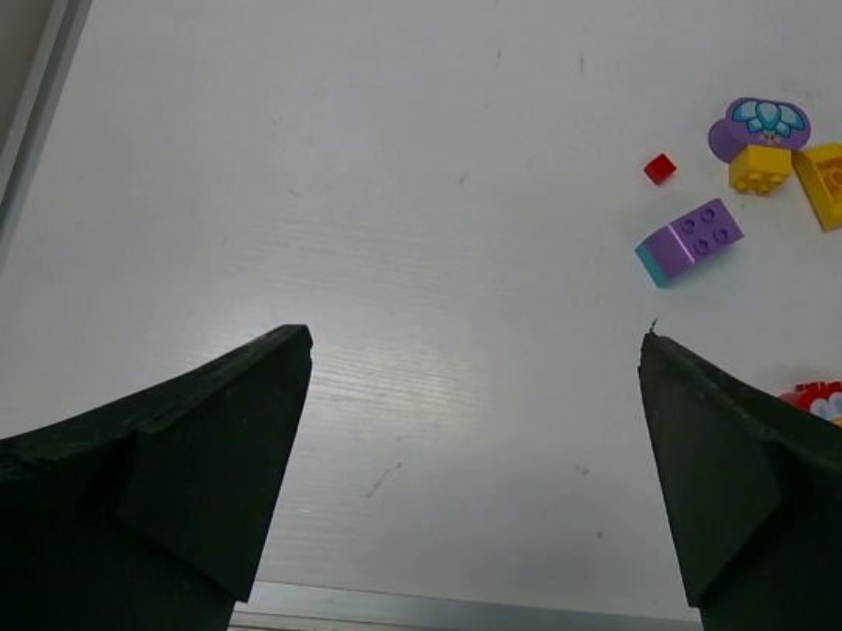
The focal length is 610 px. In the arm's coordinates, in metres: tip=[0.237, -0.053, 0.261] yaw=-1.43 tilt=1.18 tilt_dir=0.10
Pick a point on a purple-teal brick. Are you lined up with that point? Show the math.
Purple-teal brick: pixel (704, 231)
Spot straight below the gripper: (445, 417)
Offset right in the picture ≈ 0.163 m
Offset up in the picture ≈ 0.117 m
Picture right, in the arm's axes = (cos(yaw), sin(yaw)) = (cos(-1.43), sin(-1.43)) = (0.140, -0.990)
Picture up, in the arm's axes = (-sin(yaw), cos(yaw)) = (0.990, 0.140)
Move = offset right · picture right + offset up · picture up = 0.163 · (0.140, -0.990) + 0.117 · (0.990, 0.140) = (0.139, -0.145) m
Target = tip + move = (0.237, -0.053) + (0.139, -0.145) = (0.376, -0.198) m
Distance to move = √(0.139² + (-0.145)²) = 0.201 m
Lined up (within 0.02 m)? 0.201 ≥ 0.02, so no
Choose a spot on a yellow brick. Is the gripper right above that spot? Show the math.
Yellow brick: pixel (760, 169)
Spot straight below the gripper: (445, 417)
Offset right in the picture ≈ 0.211 m
Offset up in the picture ≈ 0.167 m
Picture right, in the arm's axes = (cos(yaw), sin(yaw)) = (cos(-1.43), sin(-1.43)) = (0.140, -0.990)
Picture up, in the arm's axes = (-sin(yaw), cos(yaw)) = (0.990, 0.140)
Move = offset right · picture right + offset up · picture up = 0.211 · (0.140, -0.990) + 0.167 · (0.990, 0.140) = (0.195, -0.186) m
Target = tip + move = (0.237, -0.053) + (0.195, -0.186) = (0.432, -0.239) m
Distance to move = √(0.195² + (-0.186)²) = 0.269 m
Lined up (within 0.02 m)? 0.269 ≥ 0.02, so no
